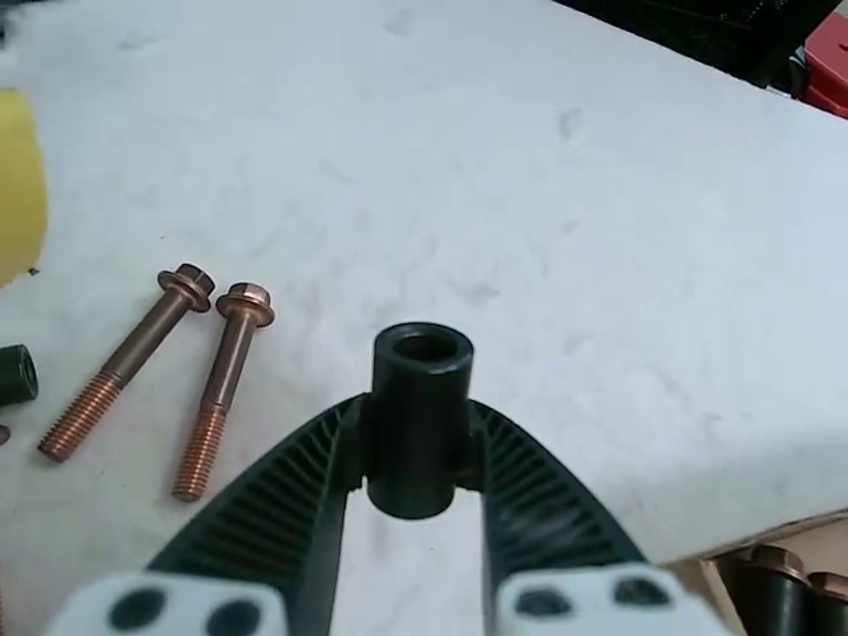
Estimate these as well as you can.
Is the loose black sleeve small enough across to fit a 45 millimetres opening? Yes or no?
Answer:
Yes
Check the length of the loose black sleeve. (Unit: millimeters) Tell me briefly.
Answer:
Roughly 42 millimetres at its longest.
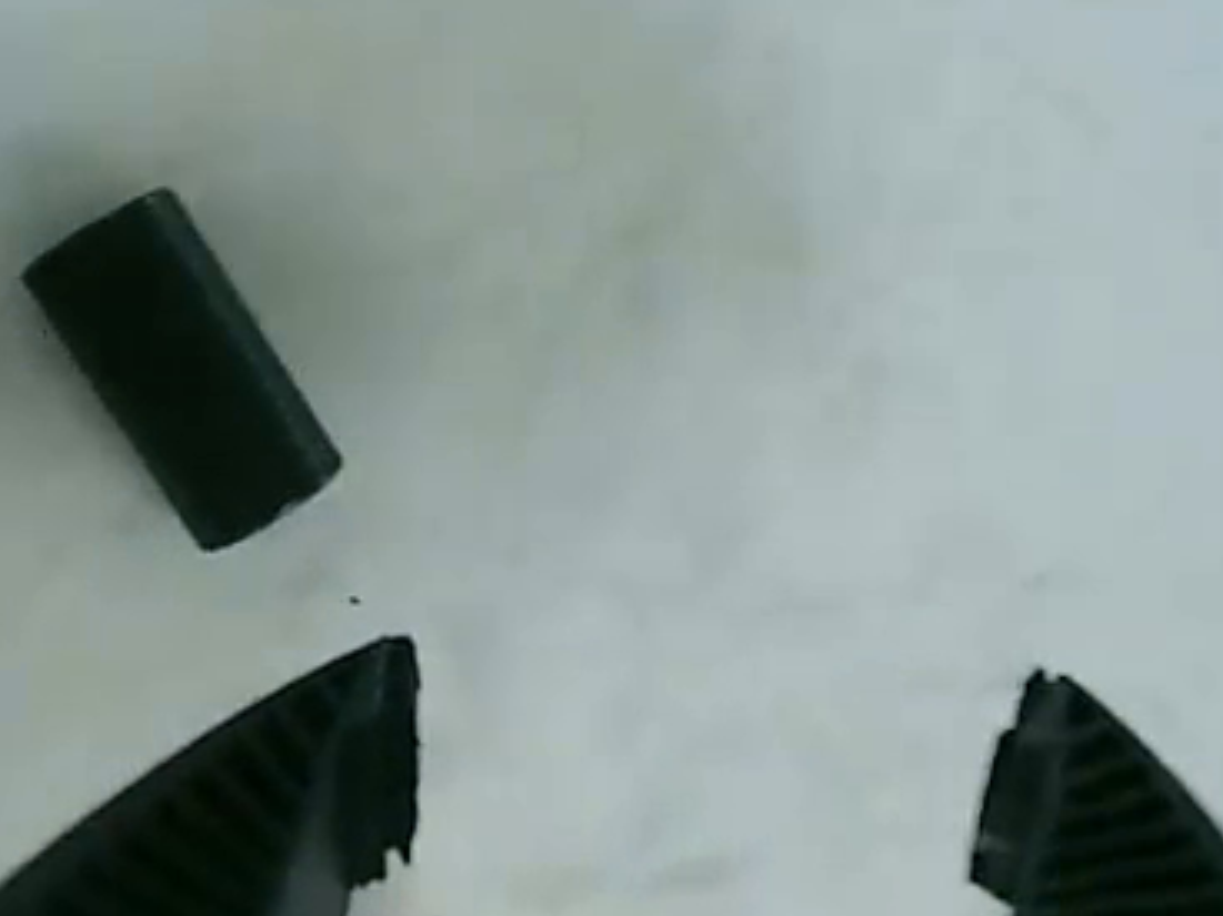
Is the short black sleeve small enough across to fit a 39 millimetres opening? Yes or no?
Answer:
Yes
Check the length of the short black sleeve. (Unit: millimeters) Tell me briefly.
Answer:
Roughly 35 millimetres at its longest.
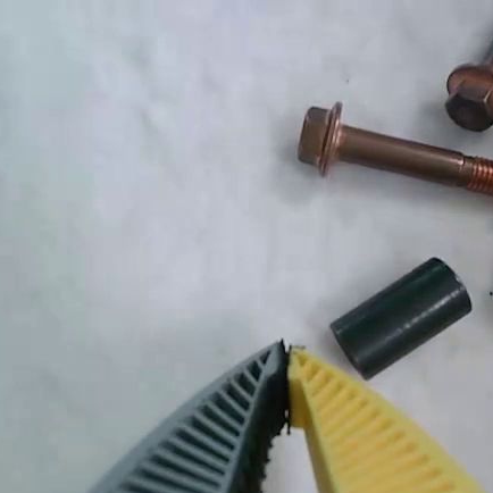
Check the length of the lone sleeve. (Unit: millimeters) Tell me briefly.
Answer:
Roughly 36 millimetres at its longest.
